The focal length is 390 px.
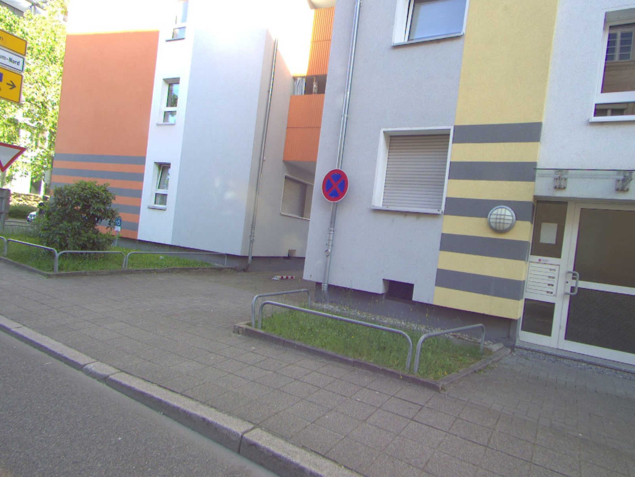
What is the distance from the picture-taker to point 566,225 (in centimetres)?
565

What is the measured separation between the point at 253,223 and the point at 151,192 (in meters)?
4.39

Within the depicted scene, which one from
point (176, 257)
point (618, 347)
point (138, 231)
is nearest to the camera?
point (618, 347)

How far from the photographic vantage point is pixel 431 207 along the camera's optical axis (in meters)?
6.63

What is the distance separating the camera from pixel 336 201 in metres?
7.11

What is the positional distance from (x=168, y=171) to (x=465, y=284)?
1172 centimetres

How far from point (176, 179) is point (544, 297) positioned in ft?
37.8

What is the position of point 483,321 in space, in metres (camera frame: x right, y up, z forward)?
(2.57, -1.24, 5.90)

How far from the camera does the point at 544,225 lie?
19.1ft

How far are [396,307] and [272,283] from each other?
4.81 metres

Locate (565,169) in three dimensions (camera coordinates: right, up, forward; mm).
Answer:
(3501, 937, 5373)

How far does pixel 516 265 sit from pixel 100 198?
9009 mm

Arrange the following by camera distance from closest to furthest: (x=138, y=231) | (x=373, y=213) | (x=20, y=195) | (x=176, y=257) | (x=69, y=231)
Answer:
(x=373, y=213) → (x=69, y=231) → (x=176, y=257) → (x=138, y=231) → (x=20, y=195)

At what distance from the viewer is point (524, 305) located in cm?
588

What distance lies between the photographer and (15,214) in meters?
31.2

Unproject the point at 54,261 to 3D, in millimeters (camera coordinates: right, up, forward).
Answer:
(-5742, -499, 8874)

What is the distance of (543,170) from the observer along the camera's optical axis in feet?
18.2

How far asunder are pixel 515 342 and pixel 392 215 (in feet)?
8.85

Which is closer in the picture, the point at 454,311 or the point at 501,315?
the point at 501,315

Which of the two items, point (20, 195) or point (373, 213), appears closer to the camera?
point (373, 213)

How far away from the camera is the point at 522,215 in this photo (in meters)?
5.57

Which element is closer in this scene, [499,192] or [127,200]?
[499,192]

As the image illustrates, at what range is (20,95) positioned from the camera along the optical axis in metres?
10.5
